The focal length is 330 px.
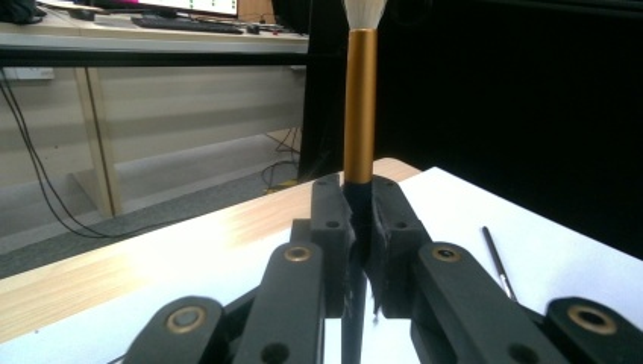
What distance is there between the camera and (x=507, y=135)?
3.625 feet

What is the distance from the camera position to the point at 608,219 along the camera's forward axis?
0.952m

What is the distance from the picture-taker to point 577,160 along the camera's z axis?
3.193 feet

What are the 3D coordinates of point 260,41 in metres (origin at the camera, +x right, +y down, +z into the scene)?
(-0.278, -0.630, 1.471)

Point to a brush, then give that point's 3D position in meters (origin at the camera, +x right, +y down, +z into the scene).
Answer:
(360, 106), at (0.010, -0.020, 0.090)

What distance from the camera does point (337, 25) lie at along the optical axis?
1295mm

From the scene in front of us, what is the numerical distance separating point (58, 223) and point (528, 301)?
1653 millimetres

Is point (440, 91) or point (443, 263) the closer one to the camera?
point (443, 263)

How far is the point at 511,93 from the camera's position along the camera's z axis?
1068mm

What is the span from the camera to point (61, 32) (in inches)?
39.87

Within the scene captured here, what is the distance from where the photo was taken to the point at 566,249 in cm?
45.5

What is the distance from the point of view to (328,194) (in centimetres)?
9.4

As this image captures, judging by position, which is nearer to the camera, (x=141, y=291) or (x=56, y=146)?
(x=141, y=291)

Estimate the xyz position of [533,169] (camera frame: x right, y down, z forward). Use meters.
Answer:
(0.690, -0.043, 1.069)

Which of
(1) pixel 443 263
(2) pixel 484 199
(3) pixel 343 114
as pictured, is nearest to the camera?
(1) pixel 443 263

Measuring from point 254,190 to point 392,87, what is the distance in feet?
3.028

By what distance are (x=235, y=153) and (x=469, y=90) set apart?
134.3 centimetres

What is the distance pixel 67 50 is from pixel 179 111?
0.685 meters
